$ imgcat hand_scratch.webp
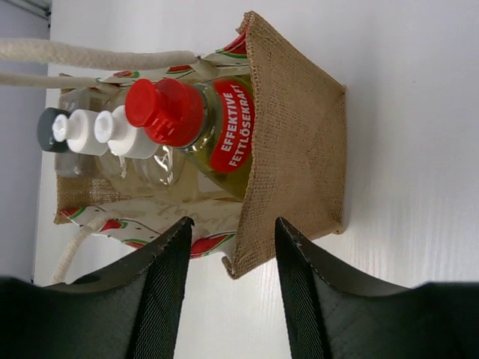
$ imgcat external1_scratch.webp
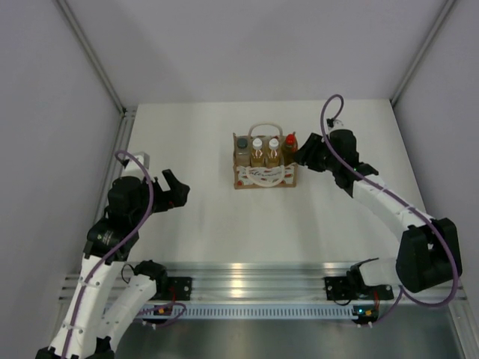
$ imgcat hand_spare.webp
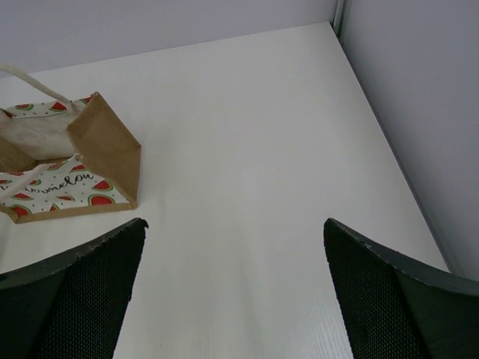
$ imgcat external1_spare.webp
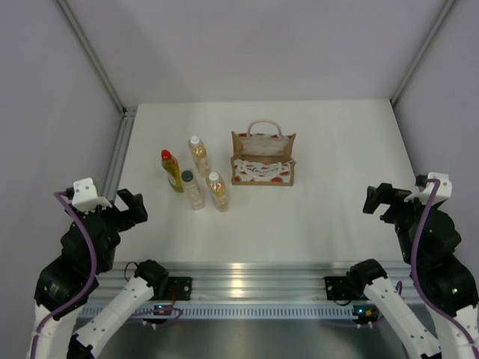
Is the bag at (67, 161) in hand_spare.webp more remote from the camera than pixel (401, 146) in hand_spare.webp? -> No
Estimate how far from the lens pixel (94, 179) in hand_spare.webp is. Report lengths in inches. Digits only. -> 17.4
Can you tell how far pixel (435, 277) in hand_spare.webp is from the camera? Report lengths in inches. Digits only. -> 3.0
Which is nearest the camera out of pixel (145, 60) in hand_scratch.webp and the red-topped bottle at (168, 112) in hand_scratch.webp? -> red-topped bottle at (168, 112) in hand_scratch.webp
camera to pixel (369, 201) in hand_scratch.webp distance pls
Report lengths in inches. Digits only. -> 10.1
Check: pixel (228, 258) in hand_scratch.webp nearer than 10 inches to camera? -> Yes
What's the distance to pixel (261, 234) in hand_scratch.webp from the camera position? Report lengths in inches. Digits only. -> 6.4
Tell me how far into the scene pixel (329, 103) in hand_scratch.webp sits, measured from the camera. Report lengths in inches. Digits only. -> 9.3
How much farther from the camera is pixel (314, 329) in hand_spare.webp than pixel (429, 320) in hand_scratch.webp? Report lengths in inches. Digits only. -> 13.9
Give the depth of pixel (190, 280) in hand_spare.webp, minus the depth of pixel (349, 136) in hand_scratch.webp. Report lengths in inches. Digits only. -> 6.6
